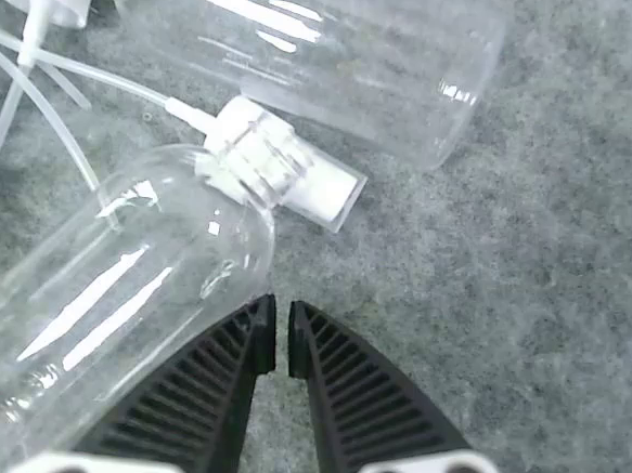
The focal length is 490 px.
What's the camera's distance to the spot at 397,354 (inches)? Digits only.
Answer:
5.7
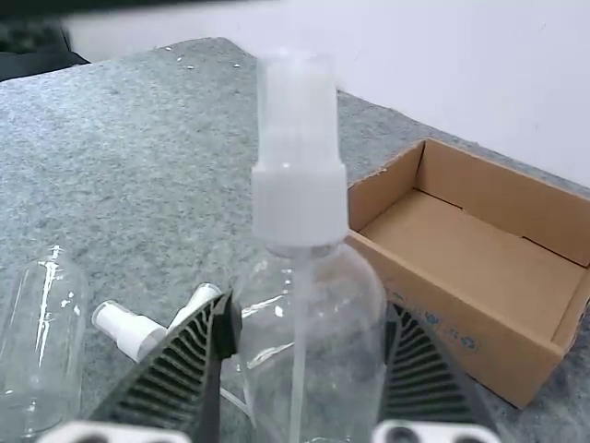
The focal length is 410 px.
What's the camera's distance to the spot at 553,385 (inches)? Digits only.
Answer:
9.5
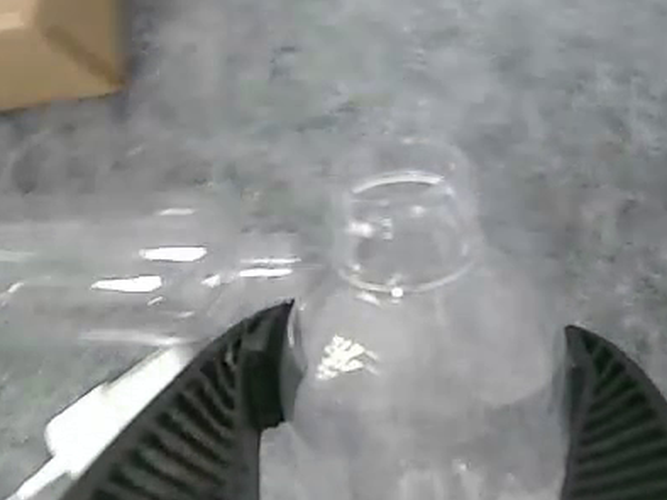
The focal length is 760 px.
What's the camera's distance to the spot at 237,55 (inches)? Digits only.
Answer:
10.0
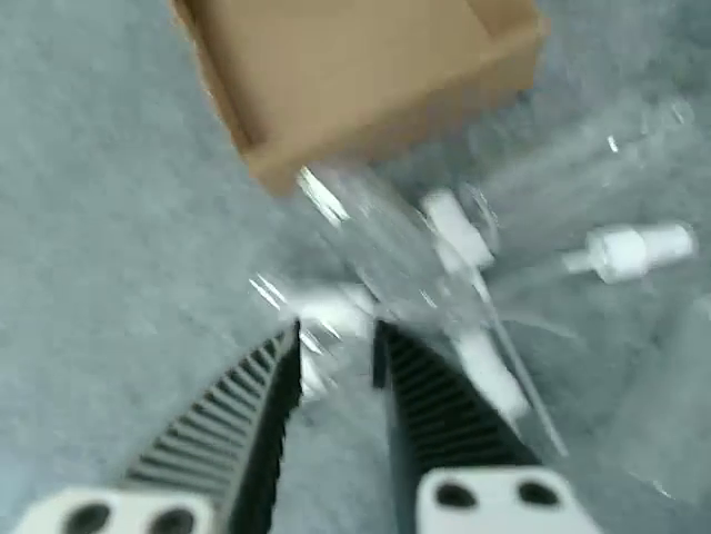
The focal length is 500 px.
What's the camera's distance to the spot at 68,385 (inches)? Digits only.
Answer:
10.4
